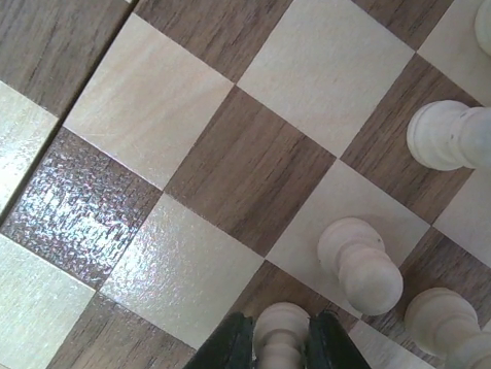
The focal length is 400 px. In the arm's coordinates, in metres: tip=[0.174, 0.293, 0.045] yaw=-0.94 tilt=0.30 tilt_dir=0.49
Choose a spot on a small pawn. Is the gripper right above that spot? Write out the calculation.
Small pawn: pixel (349, 249)
Going straight down, the gripper lands at: (284, 336)
Gap right in the image ≈ 0.013 m
Gap up in the image ≈ 0.023 m
Image right, in the arm's axes = (cos(yaw), sin(yaw)) = (cos(-0.94), sin(-0.94)) = (0.590, -0.808)
Image up, in the arm's axes = (-sin(yaw), cos(yaw)) = (0.808, 0.590)
Move = gap right × image right + gap up × image up = 0.013 × (0.590, -0.808) + 0.023 × (0.808, 0.590) = (0.026, 0.003) m
Target = tip + move = (0.174, 0.293) + (0.026, 0.003) = (0.200, 0.296) m
Distance to move = √(0.026² + 0.003²) = 0.026 m
Lined up (within 0.02 m)? 0.026 ≥ 0.02, so no
